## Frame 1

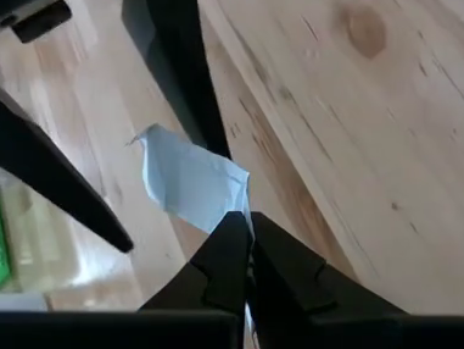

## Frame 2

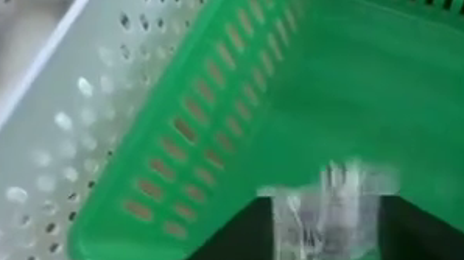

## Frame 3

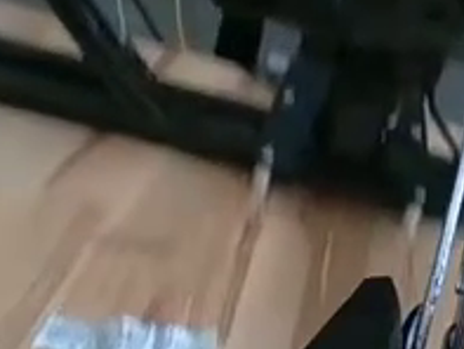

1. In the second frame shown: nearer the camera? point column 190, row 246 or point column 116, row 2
Point column 116, row 2.
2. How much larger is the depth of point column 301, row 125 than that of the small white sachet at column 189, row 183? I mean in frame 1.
3 inches.
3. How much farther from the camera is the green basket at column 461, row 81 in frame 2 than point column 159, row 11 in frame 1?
3 inches.
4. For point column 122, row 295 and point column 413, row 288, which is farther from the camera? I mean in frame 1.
Point column 122, row 295.
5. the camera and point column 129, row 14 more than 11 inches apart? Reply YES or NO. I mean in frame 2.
NO.
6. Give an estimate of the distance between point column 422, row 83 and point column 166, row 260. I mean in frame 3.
8 inches.
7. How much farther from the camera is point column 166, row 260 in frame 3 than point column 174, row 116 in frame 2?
11 inches.
